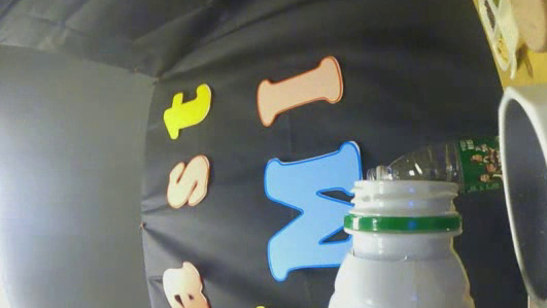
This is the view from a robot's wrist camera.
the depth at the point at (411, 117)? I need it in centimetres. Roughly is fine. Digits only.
74
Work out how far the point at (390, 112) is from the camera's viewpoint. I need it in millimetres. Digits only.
769
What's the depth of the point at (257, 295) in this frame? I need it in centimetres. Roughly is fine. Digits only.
88
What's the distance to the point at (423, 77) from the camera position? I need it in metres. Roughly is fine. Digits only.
0.74
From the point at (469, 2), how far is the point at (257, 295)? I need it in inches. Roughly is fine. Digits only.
42
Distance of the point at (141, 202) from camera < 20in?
no
